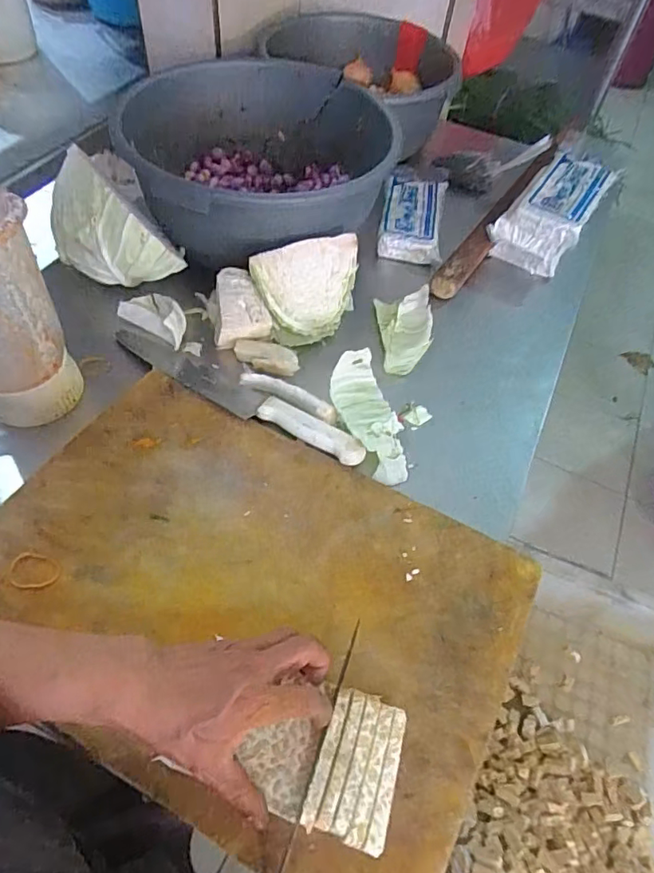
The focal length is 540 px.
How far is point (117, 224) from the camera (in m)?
0.64
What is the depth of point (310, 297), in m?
0.68
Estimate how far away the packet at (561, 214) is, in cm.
84.9
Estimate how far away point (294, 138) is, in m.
0.71
